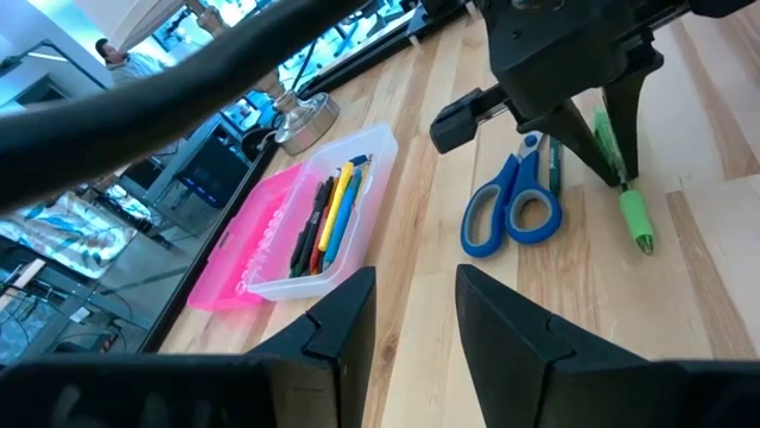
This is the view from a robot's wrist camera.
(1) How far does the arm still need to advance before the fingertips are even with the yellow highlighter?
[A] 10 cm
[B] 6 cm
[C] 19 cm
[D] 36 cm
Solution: D
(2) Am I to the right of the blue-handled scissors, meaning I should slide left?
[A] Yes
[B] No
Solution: B
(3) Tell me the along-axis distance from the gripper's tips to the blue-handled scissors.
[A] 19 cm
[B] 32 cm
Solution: A
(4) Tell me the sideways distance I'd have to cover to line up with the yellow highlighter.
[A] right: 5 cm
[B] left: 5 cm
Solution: B
